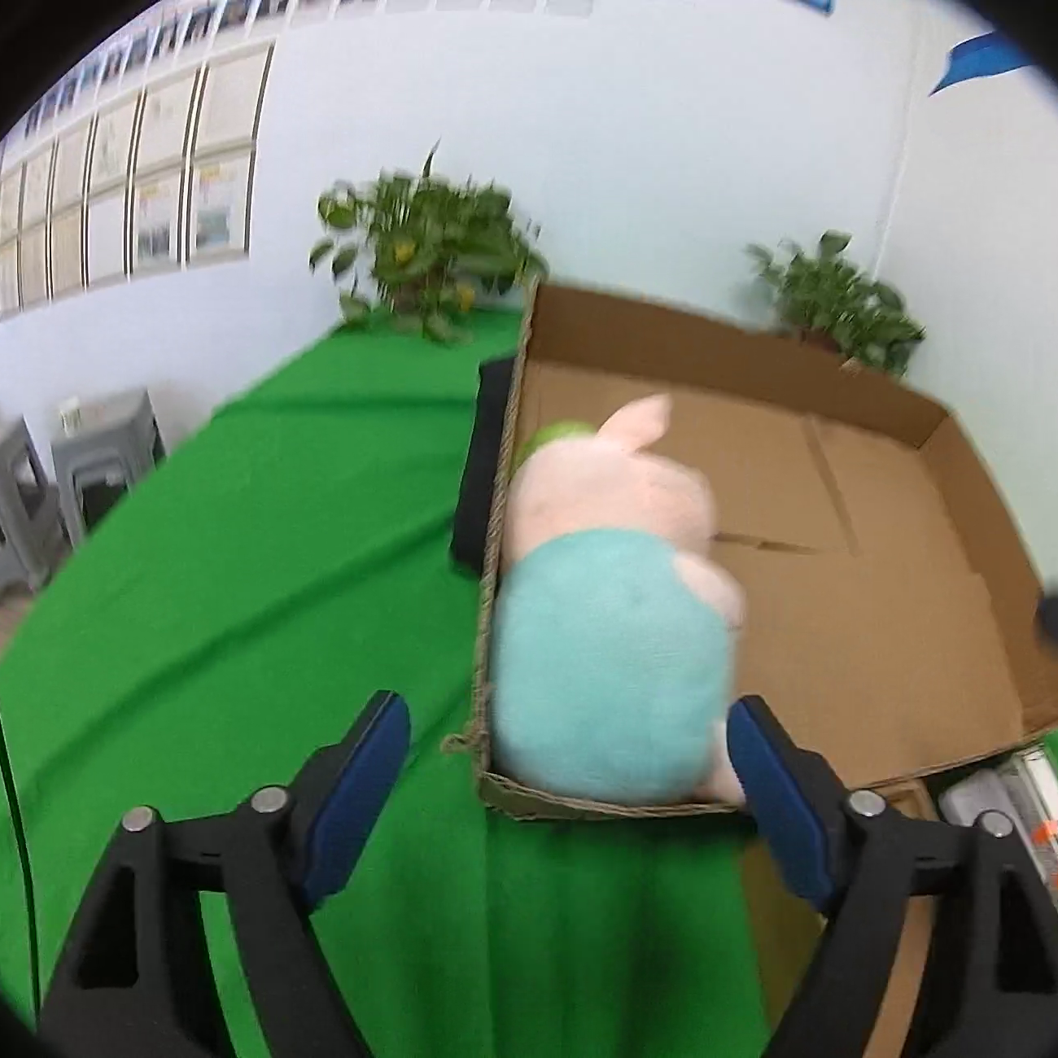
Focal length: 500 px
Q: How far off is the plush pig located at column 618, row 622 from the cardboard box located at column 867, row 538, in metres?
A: Approx. 0.30 metres.
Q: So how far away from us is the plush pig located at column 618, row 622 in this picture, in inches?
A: Approx. 6 inches.
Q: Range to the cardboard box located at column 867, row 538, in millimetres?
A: Approx. 355 millimetres.
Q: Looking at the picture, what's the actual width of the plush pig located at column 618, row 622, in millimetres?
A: Approx. 96 millimetres.
